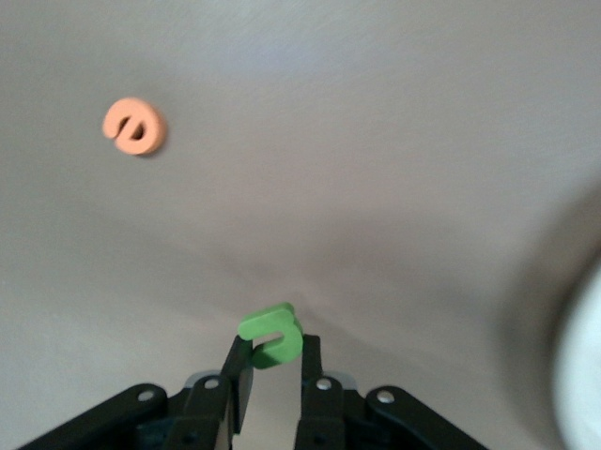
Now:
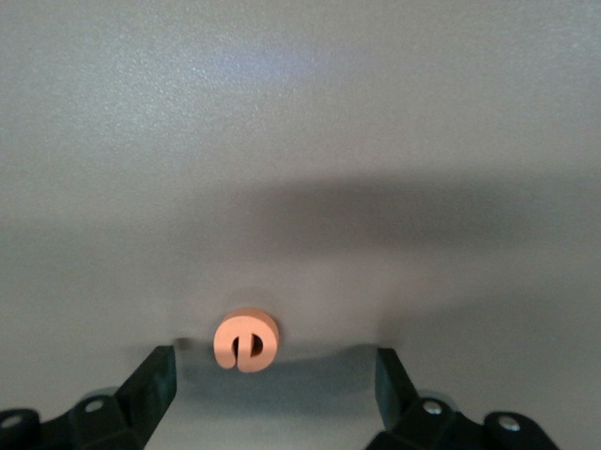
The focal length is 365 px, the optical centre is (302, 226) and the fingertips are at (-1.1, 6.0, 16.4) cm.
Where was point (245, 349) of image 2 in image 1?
[127, 129]
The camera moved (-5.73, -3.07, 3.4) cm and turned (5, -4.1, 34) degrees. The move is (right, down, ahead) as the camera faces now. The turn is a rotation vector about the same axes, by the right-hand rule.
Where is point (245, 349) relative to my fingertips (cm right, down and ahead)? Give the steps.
Match in image 1: (127, 129)
Lens distortion: small
Without the rotation = (127, 129) rotated by (-5, 4.1, -34) degrees = (144, 265)
Disparity in x = 144 − 245 = -101 px
Pixels from centre = 144 − 302 = -158 px
Depth = (focal length × move right − pixels from centre × move ahead) / disparity = (365 × (-5.73) − (-158) × 3.4) / (-101) = (-2091.45 − (-537.2)) / (-101) = -1554.25 / (-101) = 15.4 cm
Right of the camera = (x − centre x) × depth / focal length = (245 − 302) × 15.4 / 365 = -2.4 cm
Down from the camera = (y − centre y) × depth / focal length = (349 − 226) × 15.4 / 365 = 5.2 cm
Offset = (right, down, depth) − fingertips = (-2.4, 5.2, 15.4) − (-1.1, 6.0, 16.4) = (-1.3, -0.8, -1.0) cm
Between the fingers? yes
